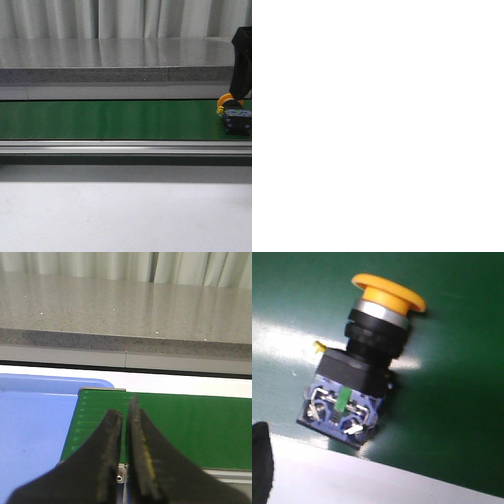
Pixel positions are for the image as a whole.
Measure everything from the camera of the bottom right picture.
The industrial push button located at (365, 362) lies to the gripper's left.
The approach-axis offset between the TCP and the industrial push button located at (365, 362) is 0.050 m.
